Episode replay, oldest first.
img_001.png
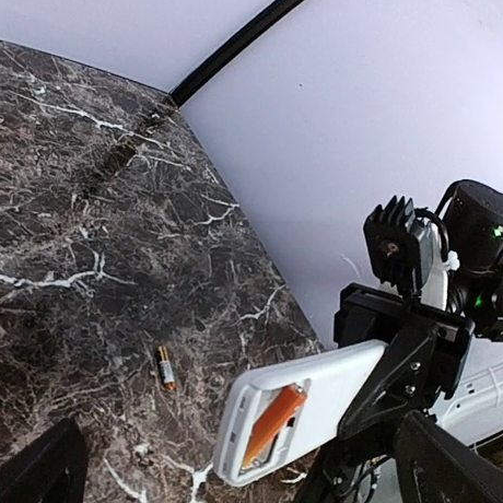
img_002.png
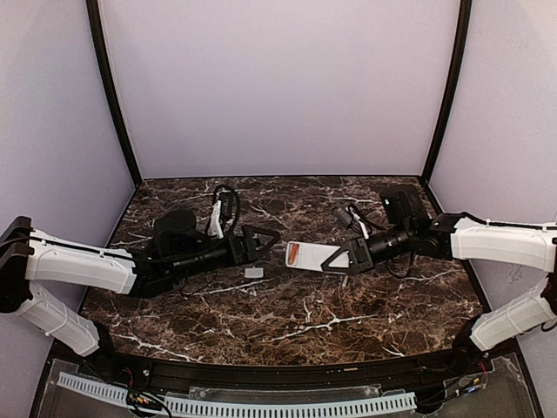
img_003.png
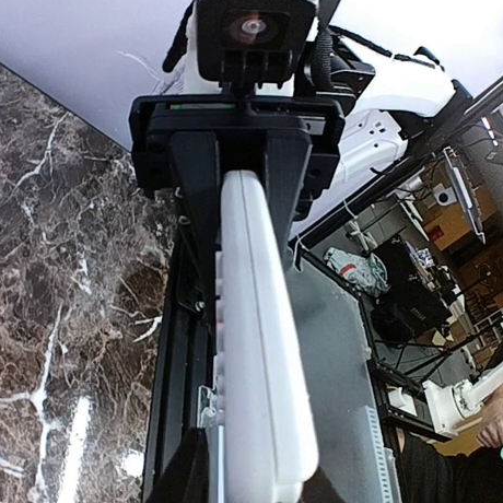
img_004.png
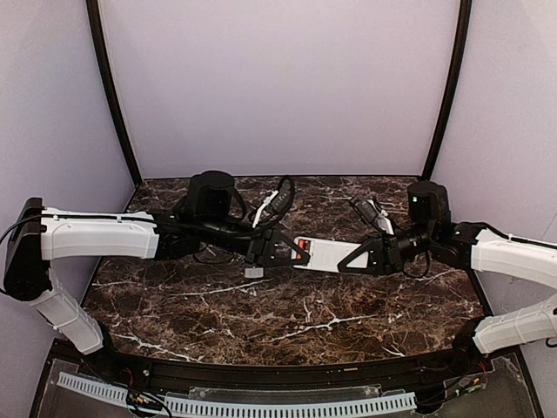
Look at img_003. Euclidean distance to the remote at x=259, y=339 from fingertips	4 centimeters
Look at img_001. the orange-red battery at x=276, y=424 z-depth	14 centimeters
